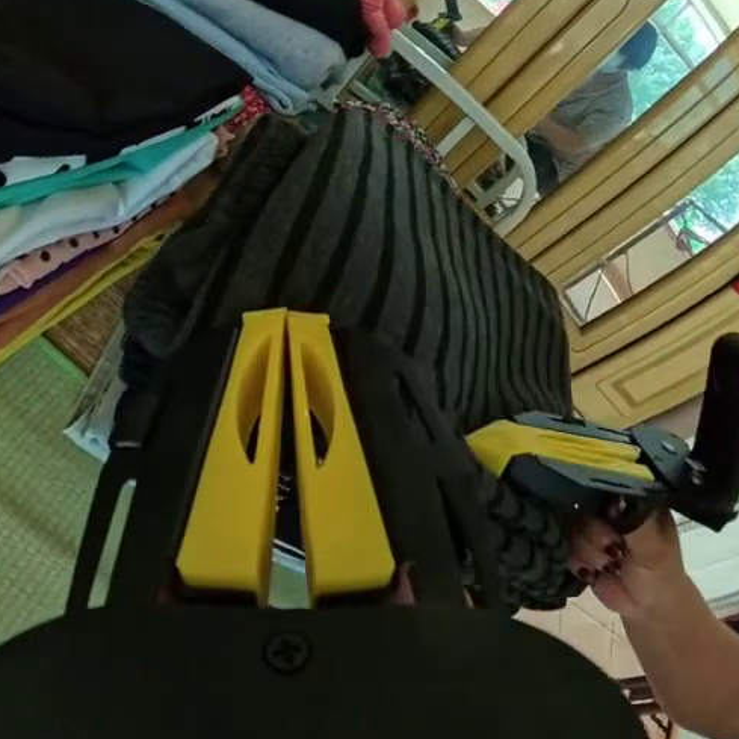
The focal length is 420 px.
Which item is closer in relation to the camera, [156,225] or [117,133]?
[117,133]

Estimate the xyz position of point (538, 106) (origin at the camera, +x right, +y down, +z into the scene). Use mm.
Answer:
(506, -711, 1016)

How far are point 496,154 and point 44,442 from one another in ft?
4.24

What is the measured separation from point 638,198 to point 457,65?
666 mm

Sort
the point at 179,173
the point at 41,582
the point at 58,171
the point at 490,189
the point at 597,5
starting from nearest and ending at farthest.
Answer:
the point at 58,171 < the point at 41,582 < the point at 179,173 < the point at 597,5 < the point at 490,189

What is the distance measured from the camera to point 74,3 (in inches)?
7.62

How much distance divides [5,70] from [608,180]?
1.39 m

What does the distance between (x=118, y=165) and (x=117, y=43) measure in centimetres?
10.4

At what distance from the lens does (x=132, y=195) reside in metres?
0.31

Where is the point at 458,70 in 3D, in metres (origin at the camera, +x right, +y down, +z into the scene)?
(0.286, -0.819, 1.007)

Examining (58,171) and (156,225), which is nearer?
(58,171)

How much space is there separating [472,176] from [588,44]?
526mm

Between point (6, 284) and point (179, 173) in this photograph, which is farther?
point (179, 173)

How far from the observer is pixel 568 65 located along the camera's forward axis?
91.3 cm

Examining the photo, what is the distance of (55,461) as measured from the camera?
1.053ft

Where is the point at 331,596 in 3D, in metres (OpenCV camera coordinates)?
(-0.005, 0.038, 0.065)

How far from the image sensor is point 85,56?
190mm

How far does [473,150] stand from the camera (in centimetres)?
114.6

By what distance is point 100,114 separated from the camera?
0.648 feet

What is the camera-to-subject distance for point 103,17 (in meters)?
0.22

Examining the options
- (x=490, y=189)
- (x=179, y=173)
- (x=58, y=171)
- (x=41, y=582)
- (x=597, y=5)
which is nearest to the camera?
(x=58, y=171)

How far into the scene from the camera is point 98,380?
37.4cm

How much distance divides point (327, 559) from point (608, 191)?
140.6 cm
